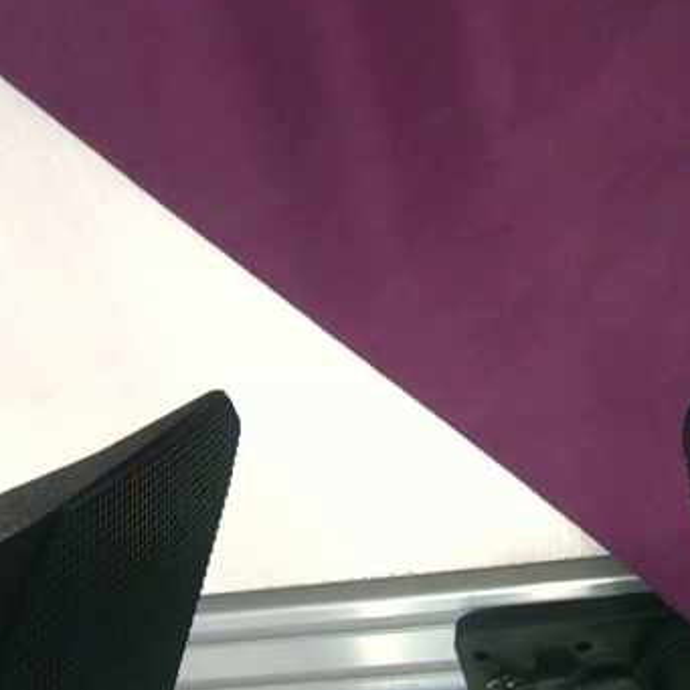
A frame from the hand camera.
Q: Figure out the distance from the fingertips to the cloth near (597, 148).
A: 4.0 inches.
